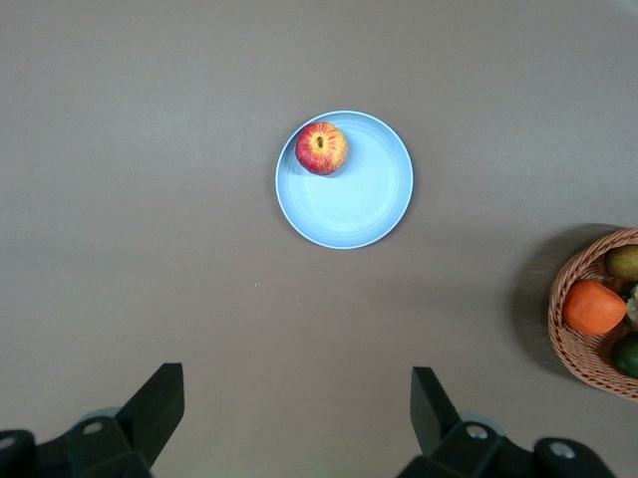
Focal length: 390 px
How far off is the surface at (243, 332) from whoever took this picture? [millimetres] 634
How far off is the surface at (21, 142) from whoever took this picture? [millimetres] 600
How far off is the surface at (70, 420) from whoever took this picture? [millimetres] 679
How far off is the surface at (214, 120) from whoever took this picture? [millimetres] 580
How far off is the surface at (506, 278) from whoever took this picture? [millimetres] 597
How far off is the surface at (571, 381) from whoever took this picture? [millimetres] 619
